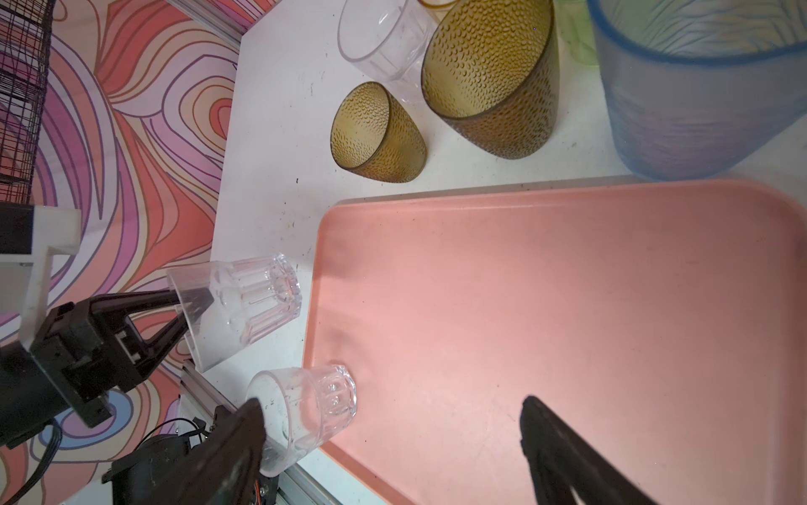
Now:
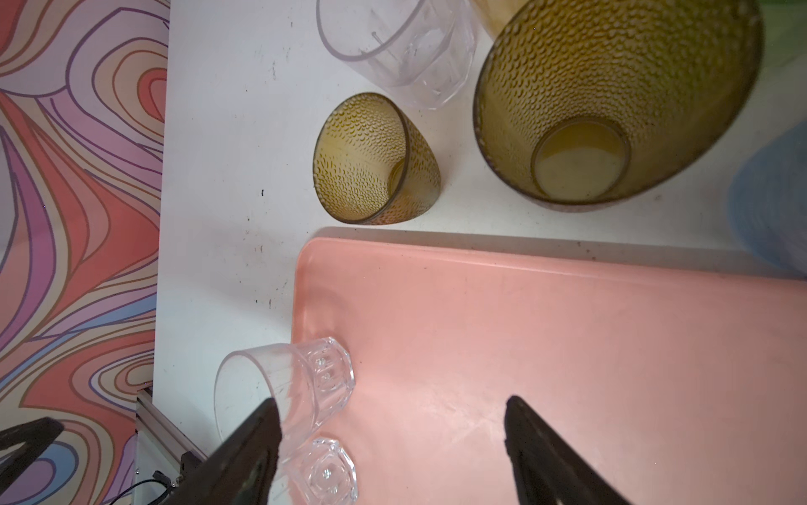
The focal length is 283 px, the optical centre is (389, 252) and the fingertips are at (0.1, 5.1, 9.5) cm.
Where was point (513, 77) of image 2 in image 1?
[454, 60]
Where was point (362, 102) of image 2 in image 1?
[365, 89]
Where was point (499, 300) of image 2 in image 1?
[465, 235]
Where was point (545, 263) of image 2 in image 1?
[495, 199]
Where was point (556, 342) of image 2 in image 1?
[506, 260]
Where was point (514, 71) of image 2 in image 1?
[453, 56]
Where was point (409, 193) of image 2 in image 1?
[395, 150]
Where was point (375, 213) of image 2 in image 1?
[368, 160]
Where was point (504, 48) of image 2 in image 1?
[440, 38]
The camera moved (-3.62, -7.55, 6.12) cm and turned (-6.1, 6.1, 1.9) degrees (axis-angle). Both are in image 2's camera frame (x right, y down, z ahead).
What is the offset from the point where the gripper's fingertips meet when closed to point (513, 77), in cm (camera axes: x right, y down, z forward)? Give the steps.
Same point in image 1: (454, 60)
Lens distortion: small
With the camera's turn undone = (454, 60) rotated by (6.1, -6.1, -1.9) degrees = (420, 15)
Parallax in x = 420 − 513 = -93 px
Pixels from centre = 420 − 389 = 31 px
Depth = (focal length × move right − pixels from centre × move ahead) ÷ parallax = (283 × (-3.62) − 31 × 6.12) ÷ (-93) = (-1024.46 − 189.72) ÷ (-93) = -1214.18 ÷ (-93) = 13.1 cm
Right of the camera ≈ 5.7 cm
Down from the camera ≈ -7.6 cm
From the fingertips = (right, down, depth) − fingertips = (5.7, -7.6, 13.1) − (0.1, 5.1, 9.5) = (5.6, -12.7, 3.6) cm
Is that point where the fingertips would close? no
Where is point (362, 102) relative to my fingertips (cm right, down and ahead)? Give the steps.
Same point in image 1: (365, 89)
Lens distortion: small, but non-square pixels can throw off triangulation
Depth by eye ≈ 17.0 cm
Right of the camera ≈ -1.6 cm
Down from the camera ≈ -8.4 cm
From the fingertips = (right, down, depth) − fingertips = (-1.6, -8.4, 17.0) − (0.1, 5.1, 9.5) = (-1.7, -13.5, 7.5) cm
Is that point where the fingertips would close? no
